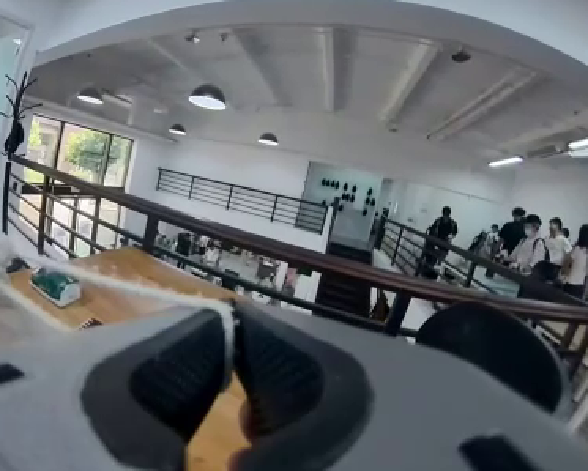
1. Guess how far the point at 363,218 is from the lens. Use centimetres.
674 centimetres.
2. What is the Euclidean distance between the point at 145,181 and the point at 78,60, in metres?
4.20 metres.
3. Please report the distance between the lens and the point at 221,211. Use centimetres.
676 centimetres.
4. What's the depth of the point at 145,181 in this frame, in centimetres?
644 centimetres.
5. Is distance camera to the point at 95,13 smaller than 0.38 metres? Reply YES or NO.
NO.
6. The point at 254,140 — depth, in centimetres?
634 centimetres.
